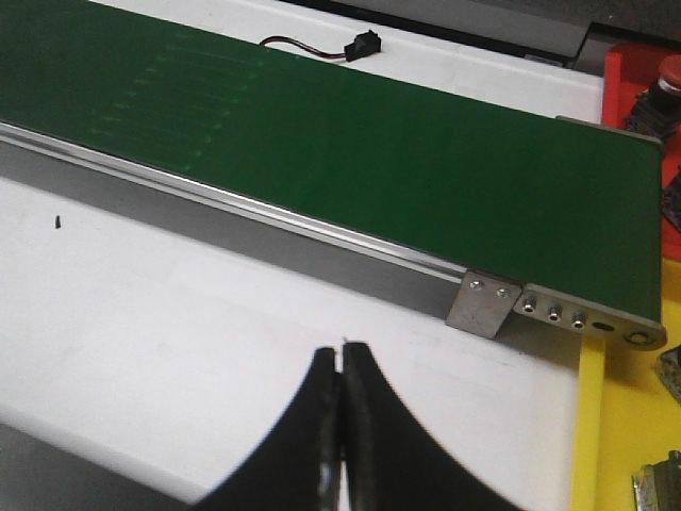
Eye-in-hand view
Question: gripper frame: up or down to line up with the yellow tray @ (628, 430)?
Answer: down

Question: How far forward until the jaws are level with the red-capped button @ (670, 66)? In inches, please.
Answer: 13.5

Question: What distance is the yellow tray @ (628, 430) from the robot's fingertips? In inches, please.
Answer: 11.3

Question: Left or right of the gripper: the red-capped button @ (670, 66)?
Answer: right

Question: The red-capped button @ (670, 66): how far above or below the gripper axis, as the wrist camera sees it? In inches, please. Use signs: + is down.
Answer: -2.2

